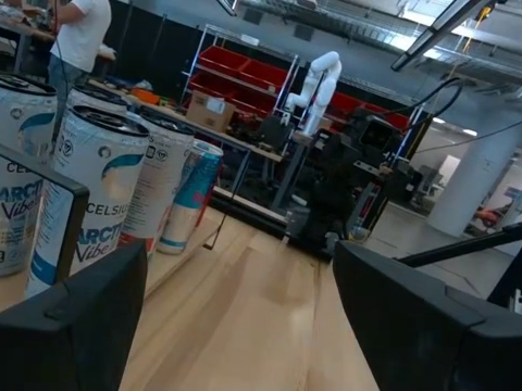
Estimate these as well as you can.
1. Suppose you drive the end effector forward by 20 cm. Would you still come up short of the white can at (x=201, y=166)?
yep
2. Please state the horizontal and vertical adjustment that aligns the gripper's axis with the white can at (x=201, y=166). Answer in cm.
Move 2.9 cm to the left and 4.5 cm down.
